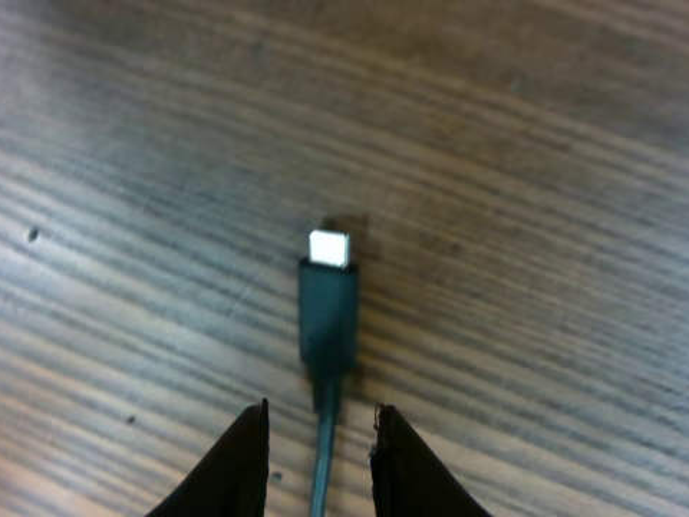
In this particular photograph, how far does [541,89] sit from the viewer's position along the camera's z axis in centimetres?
7.9

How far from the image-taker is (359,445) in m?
0.110

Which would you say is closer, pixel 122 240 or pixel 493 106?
pixel 493 106

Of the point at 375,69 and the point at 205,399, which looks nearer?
the point at 375,69

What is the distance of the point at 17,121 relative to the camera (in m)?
0.096

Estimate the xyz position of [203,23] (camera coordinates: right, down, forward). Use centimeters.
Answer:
(-2.6, -4.3, 8.4)

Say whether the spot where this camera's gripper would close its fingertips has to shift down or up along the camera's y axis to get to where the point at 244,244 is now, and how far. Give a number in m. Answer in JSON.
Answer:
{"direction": "up", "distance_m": 0.037}

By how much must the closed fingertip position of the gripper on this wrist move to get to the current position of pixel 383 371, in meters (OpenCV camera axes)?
(0.013, -0.010, 0.007)

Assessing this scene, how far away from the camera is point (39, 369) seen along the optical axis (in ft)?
0.390

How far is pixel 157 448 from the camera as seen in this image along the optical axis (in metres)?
0.121

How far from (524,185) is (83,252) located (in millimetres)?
95

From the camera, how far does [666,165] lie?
81mm

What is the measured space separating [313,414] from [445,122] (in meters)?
0.071

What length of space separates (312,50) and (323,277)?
4.2cm

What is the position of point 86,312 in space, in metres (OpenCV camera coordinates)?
(-0.063, 0.013, 0.110)

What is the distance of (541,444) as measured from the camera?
0.336ft

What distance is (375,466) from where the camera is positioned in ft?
0.311

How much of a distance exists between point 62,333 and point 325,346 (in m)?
0.068

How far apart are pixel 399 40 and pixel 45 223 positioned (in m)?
0.087

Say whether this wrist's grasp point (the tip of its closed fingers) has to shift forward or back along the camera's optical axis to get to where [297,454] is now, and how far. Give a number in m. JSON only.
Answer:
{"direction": "forward", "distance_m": 0.019}

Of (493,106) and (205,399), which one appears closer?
(493,106)

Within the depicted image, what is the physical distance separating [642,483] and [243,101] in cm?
11.5

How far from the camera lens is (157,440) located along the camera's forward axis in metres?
0.120

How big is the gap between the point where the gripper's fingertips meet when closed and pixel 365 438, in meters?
0.019

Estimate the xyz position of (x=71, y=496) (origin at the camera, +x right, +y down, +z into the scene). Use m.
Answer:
(-0.081, 0.071, 0.134)
